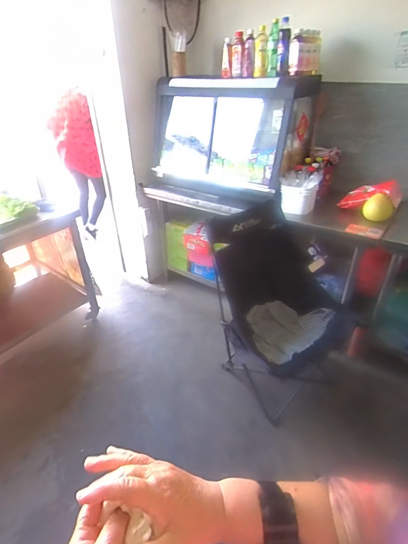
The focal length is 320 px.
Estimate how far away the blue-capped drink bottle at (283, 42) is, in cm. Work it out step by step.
Edge pixels: (286, 15), (281, 76)
Physical size ≈ 29.7 cm
Size in the image = √((286 - 281)² + (76 - 15)²) = 61 px
Distance = focal length · physical size / size in the image = 320 · 29.7 / 61 = 155.8 cm
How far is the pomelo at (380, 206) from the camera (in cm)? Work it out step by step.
Edge pixels: (361, 209), (395, 209)
Physical size ≈ 17.2 cm
Size in the image = 395 - 361 = 34 px
Distance = focal length · physical size / size in the image = 320 · 17.2 / 34 = 161.9 cm
